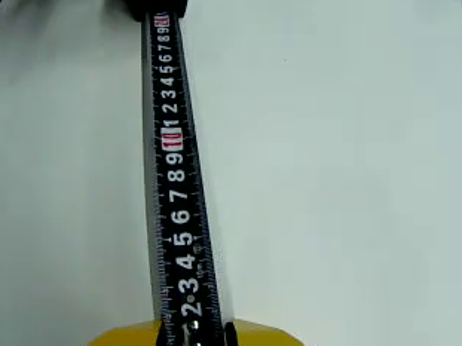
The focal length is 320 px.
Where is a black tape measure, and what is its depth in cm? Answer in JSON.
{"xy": [183, 266], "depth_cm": 12.0}
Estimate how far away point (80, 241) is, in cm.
14.1
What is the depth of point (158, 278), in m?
0.12
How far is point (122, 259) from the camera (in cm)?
13.8
